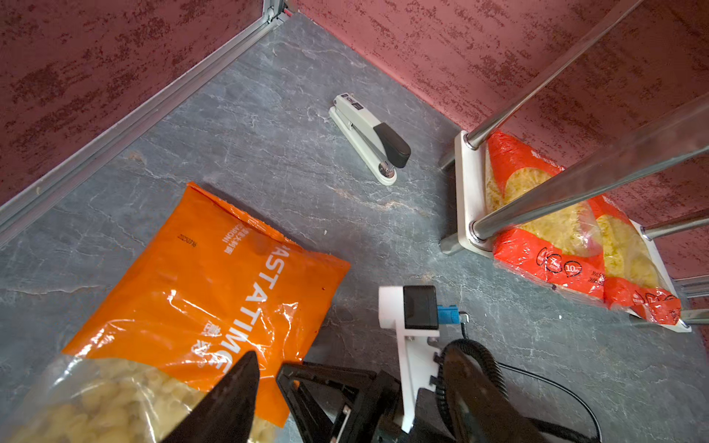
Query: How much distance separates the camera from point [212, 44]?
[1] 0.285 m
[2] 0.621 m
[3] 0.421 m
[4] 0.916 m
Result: 3
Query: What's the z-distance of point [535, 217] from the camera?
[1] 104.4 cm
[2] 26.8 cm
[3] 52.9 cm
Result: 2
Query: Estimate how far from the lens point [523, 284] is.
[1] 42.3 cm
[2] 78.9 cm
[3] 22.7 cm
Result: 1
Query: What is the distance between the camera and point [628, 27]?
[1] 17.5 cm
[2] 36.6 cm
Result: 2
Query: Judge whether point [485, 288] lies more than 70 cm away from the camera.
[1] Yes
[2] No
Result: 2
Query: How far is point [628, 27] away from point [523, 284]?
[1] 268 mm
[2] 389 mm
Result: 2
